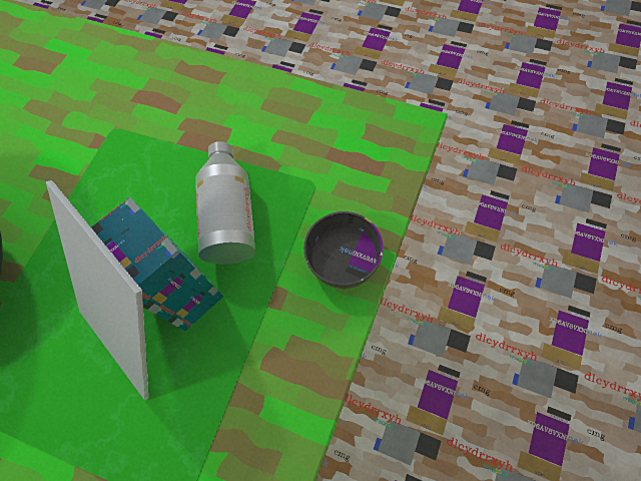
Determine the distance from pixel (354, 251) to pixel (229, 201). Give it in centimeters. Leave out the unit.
15.4
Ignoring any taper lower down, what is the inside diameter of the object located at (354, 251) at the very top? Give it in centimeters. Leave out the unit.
8.4
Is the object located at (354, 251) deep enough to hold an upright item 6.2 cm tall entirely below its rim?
no
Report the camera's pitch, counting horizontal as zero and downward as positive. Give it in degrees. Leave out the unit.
67
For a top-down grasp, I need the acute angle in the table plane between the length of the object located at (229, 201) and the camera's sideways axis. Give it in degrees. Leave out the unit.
82
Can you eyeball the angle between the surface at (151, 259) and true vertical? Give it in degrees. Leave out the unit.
90
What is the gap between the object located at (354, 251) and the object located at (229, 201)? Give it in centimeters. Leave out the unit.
5.5
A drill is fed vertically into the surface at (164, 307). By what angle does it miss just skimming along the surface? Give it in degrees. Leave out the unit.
0
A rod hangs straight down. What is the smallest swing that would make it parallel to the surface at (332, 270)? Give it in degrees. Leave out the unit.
90
